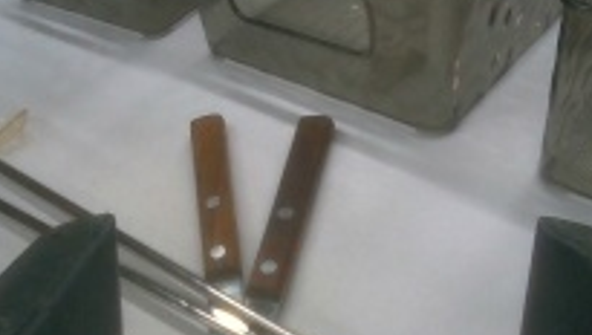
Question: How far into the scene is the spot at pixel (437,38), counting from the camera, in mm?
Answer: 246 millimetres

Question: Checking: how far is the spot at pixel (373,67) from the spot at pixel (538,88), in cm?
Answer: 7.9 centimetres

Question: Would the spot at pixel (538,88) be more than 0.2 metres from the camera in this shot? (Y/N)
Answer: Y

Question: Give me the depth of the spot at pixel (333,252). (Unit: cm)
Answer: 23.7 centimetres

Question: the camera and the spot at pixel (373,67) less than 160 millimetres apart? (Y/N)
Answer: N

